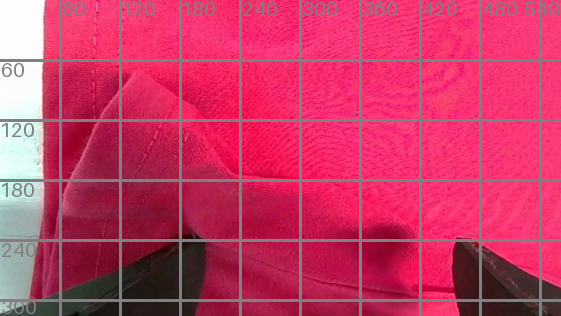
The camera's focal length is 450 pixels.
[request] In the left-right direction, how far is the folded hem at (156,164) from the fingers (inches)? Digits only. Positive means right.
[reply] -1.9
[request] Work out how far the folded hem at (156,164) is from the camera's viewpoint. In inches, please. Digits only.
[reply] 5.0
